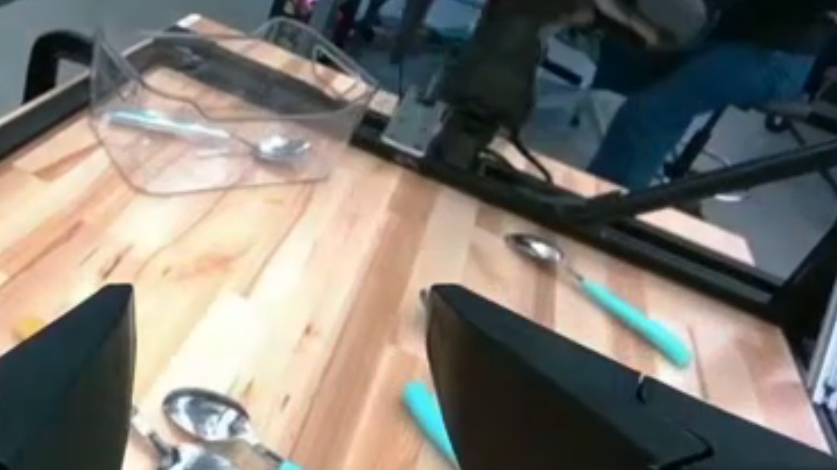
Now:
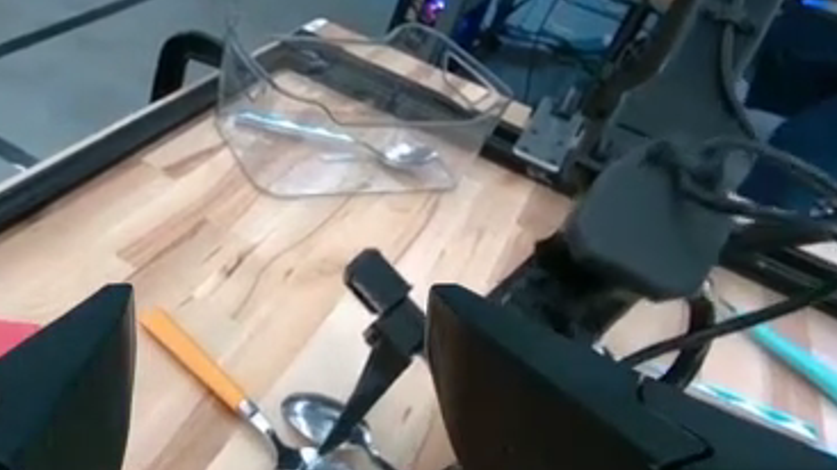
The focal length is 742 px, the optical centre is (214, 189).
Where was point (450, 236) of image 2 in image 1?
[324, 225]
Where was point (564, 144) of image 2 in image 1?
[428, 130]
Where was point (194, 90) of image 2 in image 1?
[66, 90]
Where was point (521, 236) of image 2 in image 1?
[390, 221]
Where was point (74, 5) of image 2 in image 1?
out of view
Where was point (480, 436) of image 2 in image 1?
on the gripper
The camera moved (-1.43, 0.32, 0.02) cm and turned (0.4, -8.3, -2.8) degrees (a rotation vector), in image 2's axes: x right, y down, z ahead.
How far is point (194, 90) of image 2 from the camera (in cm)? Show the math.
Match in image 1: (66, 90)
Lens distortion: small
Corrected for the turn = (66, 90) rotated by (-0.4, 8.3, 2.8) degrees = (180, 93)
Parallax in x = 180 - 194 = -14 px
Pixels from centre = 180 - 214 = -34 px
Depth = (focal length * move right - pixels from centre * move ahead) / parallax = (742 * (-1.43) - (-34) * 0.02) / (-14) = (-1061.06 - (-0.68)) / (-14) = -1060.38 / (-14) = 75.7 cm
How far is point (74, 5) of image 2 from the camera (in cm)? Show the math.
Match in image 1: out of view, so can't triangulate
Depth by eye ≈ 291.2 cm
